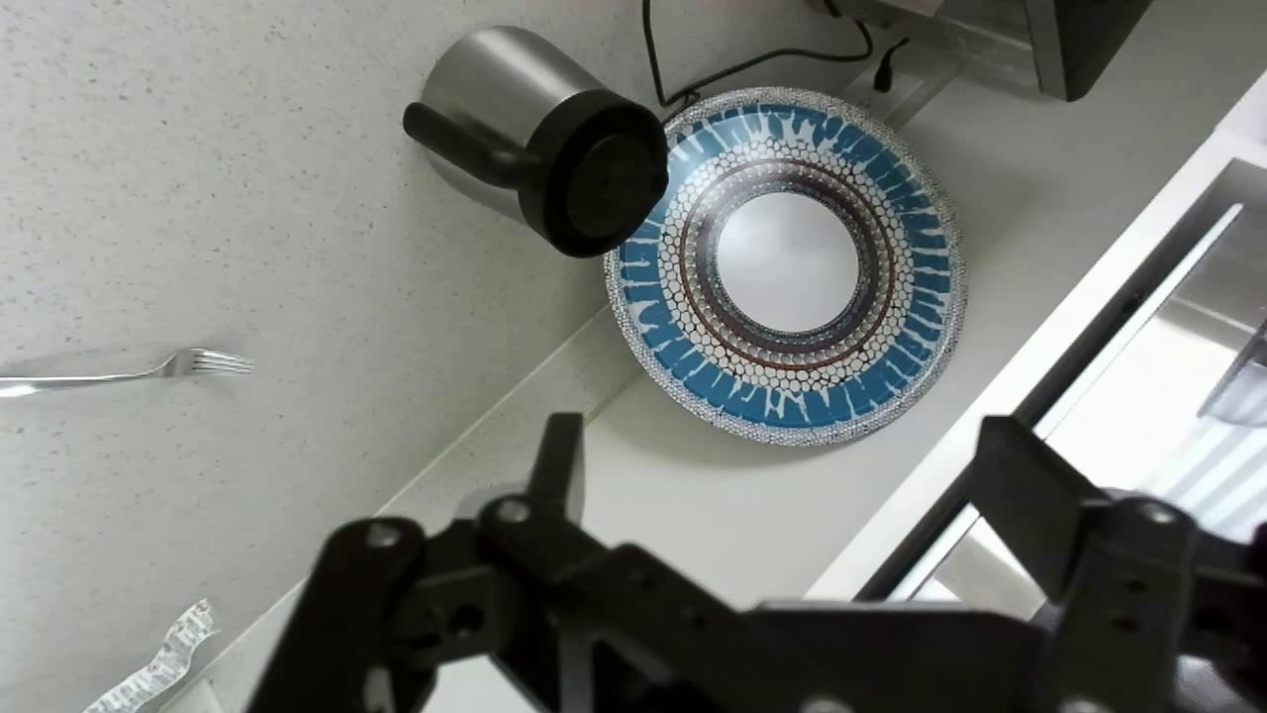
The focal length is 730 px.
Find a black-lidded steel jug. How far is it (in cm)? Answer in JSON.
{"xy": [544, 130], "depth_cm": 54.1}
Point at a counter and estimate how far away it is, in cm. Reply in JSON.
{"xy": [258, 238], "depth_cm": 59.0}
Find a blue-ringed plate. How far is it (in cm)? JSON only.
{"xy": [788, 262], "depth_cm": 84.7}
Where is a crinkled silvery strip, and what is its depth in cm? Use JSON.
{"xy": [166, 662], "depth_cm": 72.3}
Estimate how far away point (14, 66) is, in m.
0.432
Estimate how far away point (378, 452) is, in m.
0.815
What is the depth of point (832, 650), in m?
0.088
